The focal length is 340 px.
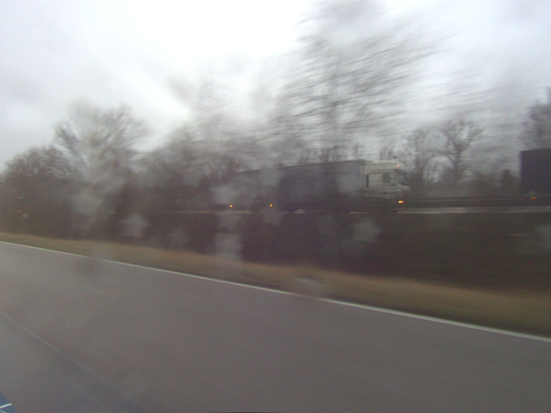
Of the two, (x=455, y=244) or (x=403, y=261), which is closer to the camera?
(x=455, y=244)

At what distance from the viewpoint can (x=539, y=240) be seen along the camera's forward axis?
8969 millimetres

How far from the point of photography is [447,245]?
9316 mm

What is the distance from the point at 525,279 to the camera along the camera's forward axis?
8315mm

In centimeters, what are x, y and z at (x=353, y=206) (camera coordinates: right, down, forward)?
(246, -1, 1112)

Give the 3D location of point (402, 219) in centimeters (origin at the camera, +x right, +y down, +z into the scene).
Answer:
(365, 38, 1028)

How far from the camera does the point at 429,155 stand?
39.9ft

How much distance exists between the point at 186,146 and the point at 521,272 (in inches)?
518

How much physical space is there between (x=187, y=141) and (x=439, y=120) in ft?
31.2

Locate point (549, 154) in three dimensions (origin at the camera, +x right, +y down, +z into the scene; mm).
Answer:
(7609, -1417, 10213)

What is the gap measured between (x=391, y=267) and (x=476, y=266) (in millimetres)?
1966

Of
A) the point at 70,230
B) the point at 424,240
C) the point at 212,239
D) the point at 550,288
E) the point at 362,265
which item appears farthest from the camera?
the point at 70,230

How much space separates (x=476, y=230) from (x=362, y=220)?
2.88m

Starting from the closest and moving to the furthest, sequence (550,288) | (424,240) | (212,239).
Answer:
(550,288) → (424,240) → (212,239)

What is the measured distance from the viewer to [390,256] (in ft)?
32.3

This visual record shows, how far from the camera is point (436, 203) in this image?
10157mm

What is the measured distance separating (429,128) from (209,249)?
28.7 feet

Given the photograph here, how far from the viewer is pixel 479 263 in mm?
8730

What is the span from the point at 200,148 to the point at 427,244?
9.46 m

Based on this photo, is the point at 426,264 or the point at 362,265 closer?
the point at 426,264

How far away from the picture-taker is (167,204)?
52.5 feet

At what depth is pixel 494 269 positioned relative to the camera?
871cm

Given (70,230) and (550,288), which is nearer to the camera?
(550,288)
